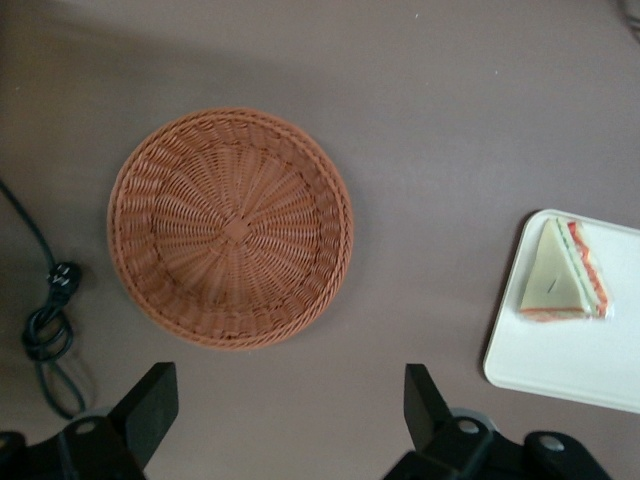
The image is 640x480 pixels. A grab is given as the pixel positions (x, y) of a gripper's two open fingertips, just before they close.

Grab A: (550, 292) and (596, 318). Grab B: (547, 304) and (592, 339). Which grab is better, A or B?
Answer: A

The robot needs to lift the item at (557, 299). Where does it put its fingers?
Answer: [[584, 319], [603, 273]]

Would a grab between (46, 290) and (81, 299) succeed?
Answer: Yes

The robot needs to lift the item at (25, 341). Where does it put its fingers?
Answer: [[22, 302], [76, 319]]

